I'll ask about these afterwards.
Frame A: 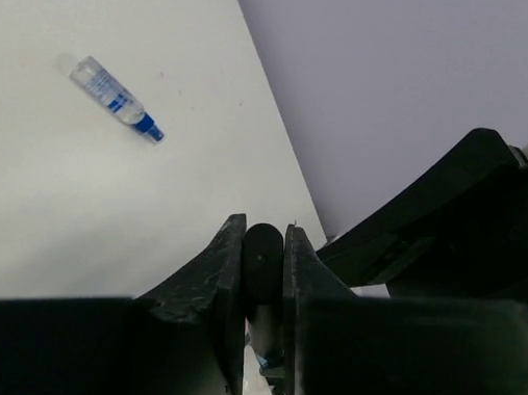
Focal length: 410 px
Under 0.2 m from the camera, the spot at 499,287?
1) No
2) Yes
2
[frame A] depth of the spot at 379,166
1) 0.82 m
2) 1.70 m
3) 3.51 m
1
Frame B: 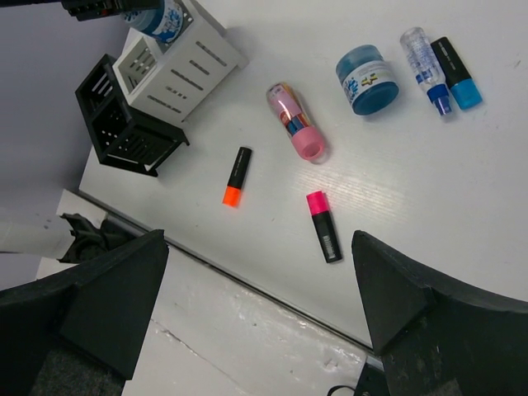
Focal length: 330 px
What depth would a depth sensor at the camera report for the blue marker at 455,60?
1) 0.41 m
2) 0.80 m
1
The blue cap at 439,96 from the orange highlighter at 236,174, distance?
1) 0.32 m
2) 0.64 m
1
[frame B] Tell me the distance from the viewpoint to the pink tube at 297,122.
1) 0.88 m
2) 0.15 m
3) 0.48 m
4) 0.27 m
3
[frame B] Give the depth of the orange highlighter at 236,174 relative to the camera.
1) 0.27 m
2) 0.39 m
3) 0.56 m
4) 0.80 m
3
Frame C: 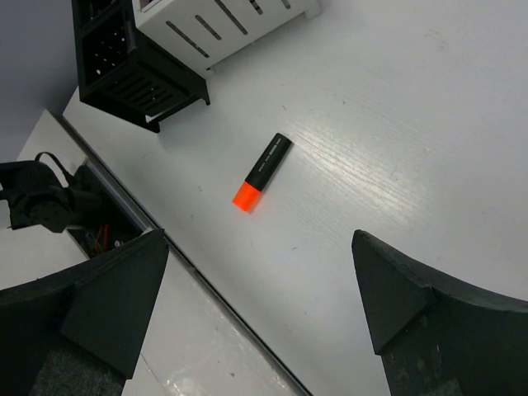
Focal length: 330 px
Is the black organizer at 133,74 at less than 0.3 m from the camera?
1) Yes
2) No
2
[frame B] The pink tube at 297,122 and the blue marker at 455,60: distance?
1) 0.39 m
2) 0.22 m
2
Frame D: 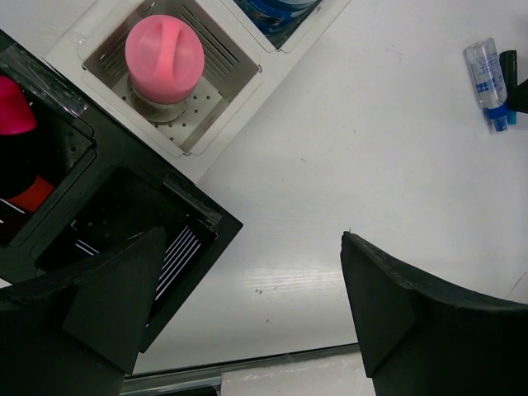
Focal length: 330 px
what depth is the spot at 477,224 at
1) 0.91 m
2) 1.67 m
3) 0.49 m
3
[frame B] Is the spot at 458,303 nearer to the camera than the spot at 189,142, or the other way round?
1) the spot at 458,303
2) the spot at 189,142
1
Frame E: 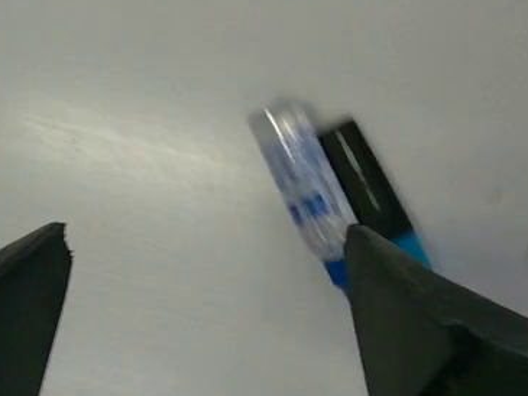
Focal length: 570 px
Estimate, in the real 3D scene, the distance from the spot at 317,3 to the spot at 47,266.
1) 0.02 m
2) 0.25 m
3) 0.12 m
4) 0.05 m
2
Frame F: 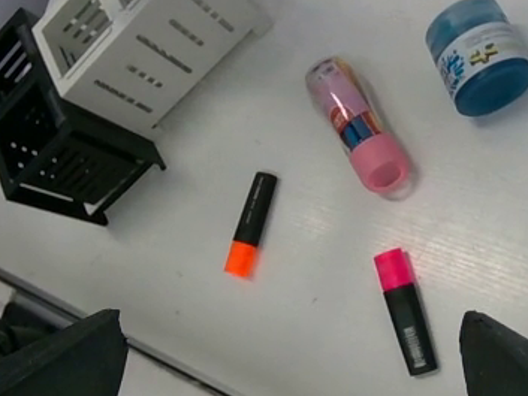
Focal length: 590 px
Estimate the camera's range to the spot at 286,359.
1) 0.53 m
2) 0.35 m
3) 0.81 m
1
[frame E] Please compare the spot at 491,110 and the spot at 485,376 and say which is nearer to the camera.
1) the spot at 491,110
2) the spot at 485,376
2
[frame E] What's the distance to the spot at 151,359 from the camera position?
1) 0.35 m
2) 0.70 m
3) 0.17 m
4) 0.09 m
1
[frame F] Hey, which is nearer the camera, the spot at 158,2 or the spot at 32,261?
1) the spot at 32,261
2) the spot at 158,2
2
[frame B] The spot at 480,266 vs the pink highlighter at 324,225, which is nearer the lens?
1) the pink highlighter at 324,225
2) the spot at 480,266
2
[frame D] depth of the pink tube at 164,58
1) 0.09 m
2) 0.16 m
2
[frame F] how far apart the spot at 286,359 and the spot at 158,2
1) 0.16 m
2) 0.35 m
2
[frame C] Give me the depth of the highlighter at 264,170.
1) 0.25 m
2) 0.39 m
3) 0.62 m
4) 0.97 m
2
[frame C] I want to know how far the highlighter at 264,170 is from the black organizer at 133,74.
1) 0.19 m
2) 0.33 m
1
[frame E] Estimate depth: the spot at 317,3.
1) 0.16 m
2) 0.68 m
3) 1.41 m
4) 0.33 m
4
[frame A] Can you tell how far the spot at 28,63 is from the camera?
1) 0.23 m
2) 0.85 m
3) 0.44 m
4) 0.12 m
3
